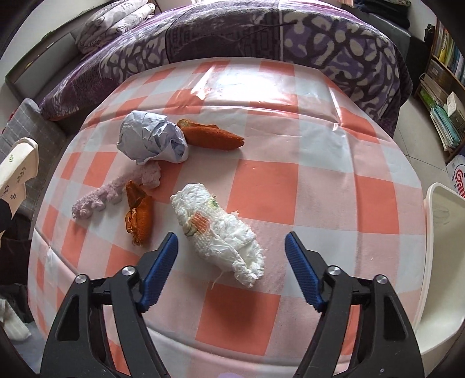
Q: Suppose the frayed white cloth roll got nudged directly toward the fuzzy lilac strip. Would it move to the right or left in the image?
A: Left
Q: Coming at the fuzzy lilac strip from the side opposite the frayed white cloth roll: is that the right or left in the camera image?
A: Left
Q: With fake shallow focus locked on the nearest part of the scene, which of the frayed white cloth roll or the fuzzy lilac strip would look softer?
A: The fuzzy lilac strip
Q: Considering only the frayed white cloth roll and the fuzzy lilac strip, is the frayed white cloth roll in the background or the foreground?
A: The foreground
